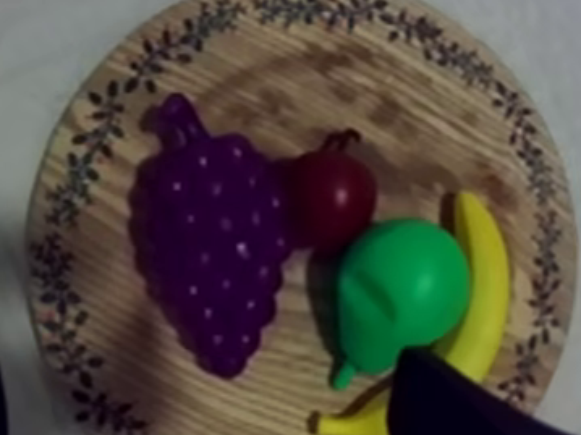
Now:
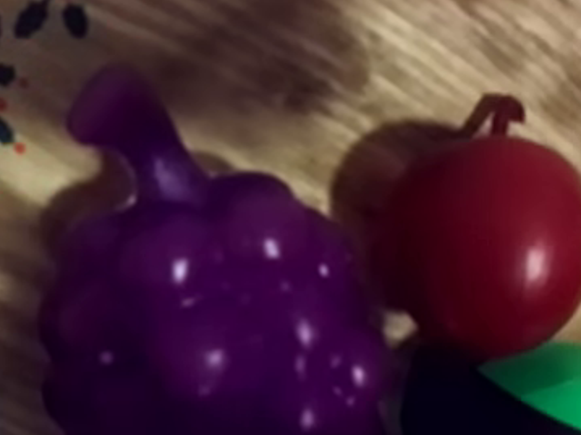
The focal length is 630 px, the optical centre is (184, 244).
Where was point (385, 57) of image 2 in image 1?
[286, 100]
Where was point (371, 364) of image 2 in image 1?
[281, 197]
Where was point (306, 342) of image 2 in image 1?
[253, 184]
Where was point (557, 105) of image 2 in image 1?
[379, 116]
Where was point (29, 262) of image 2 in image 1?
[129, 192]
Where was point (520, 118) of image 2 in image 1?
[357, 124]
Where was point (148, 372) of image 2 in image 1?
[195, 193]
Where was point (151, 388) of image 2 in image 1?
[196, 197]
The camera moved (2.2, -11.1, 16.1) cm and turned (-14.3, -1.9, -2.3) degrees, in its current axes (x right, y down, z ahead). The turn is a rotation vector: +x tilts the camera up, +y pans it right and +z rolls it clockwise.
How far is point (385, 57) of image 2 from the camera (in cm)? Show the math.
In image 1: (286, 100)
Lens distortion: too large to triangulate
Estimated depth: about 14.5 cm
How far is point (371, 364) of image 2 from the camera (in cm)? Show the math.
In image 1: (281, 197)
Lens distortion: too large to triangulate
Estimated depth: about 11.0 cm
